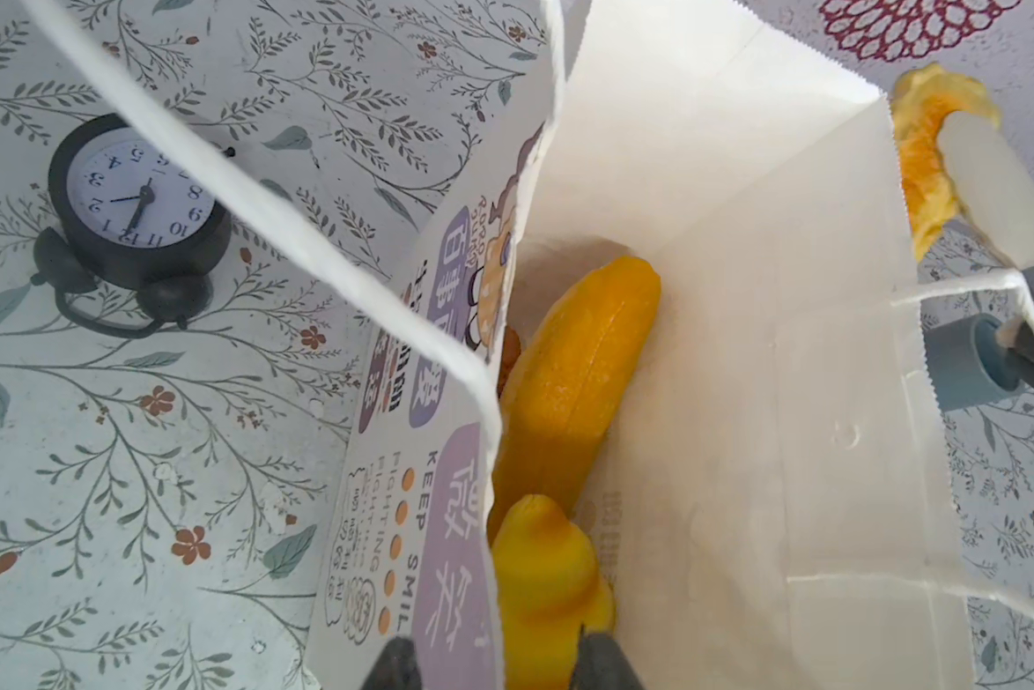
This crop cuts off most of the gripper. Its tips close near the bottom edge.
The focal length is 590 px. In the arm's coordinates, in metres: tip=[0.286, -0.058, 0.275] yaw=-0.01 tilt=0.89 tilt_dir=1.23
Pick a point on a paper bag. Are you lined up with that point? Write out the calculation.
Paper bag: pixel (771, 474)
Where the gripper would land if lowered straight down: (487, 667)
Offset right in the picture ≈ 0.117 m
Offset up in the picture ≈ 0.042 m
Picture right, in the arm's axes = (cos(yaw), sin(yaw)) = (cos(-0.01), sin(-0.01)) = (1.000, -0.010)
Picture up, in the arm's axes = (-sin(yaw), cos(yaw)) = (0.010, 1.000)
Move = offset right × picture right + offset up × picture up = 0.117 × (1.000, -0.010) + 0.042 × (0.010, 1.000) = (0.117, 0.041) m
Goal = tip + move = (0.286, -0.058) + (0.117, 0.041) = (0.403, -0.017) m
Distance to move = √(0.117² + 0.041²) = 0.124 m
Lined up (within 0.02 m)? 0.124 ≥ 0.02, so no
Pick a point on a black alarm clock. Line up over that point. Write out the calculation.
Black alarm clock: pixel (148, 228)
Where the gripper would land if lowered straight down: (487, 667)
Offset right in the picture ≈ -0.112 m
Offset up in the picture ≈ 0.181 m
Picture right, in the arm's axes = (cos(yaw), sin(yaw)) = (cos(-0.01), sin(-0.01)) = (1.000, -0.010)
Picture up, in the arm's axes = (-sin(yaw), cos(yaw)) = (0.010, 1.000)
Move = offset right × picture right + offset up × picture up = -0.112 × (1.000, -0.010) + 0.181 × (0.010, 1.000) = (-0.110, 0.182) m
Goal = tip + move = (0.286, -0.058) + (-0.110, 0.182) = (0.176, 0.124) m
Distance to move = √((-0.110)² + 0.182²) = 0.213 m
Lined up already (within 0.02 m)? 0.213 ≥ 0.02, so no
